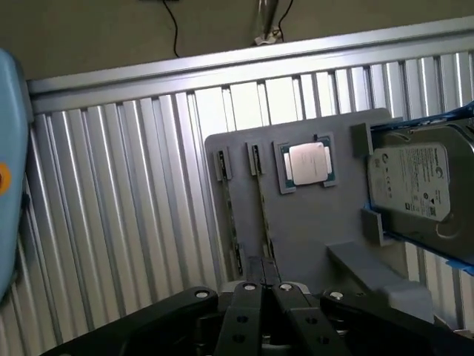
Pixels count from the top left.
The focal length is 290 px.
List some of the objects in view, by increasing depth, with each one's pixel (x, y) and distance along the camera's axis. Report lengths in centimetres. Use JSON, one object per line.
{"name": "silver CPU processor", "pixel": [421, 178], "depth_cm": 23.3}
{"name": "silver CPU processor", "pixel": [309, 163], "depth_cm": 31.0}
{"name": "gray plastic tray", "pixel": [302, 222], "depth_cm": 32.8}

